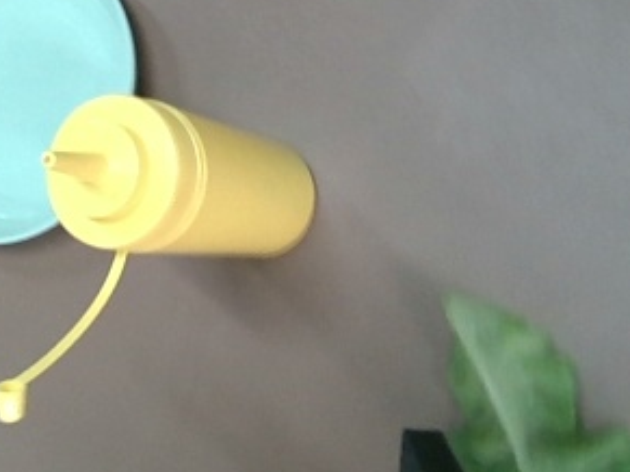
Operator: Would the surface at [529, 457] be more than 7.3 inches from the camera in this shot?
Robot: yep
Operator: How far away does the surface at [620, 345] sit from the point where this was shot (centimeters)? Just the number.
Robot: 42.0
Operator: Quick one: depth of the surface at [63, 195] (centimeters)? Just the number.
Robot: 31.9
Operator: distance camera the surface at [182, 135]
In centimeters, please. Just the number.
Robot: 32.5
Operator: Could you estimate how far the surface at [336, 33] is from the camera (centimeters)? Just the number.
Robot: 46.6
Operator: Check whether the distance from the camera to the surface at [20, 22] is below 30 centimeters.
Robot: nope
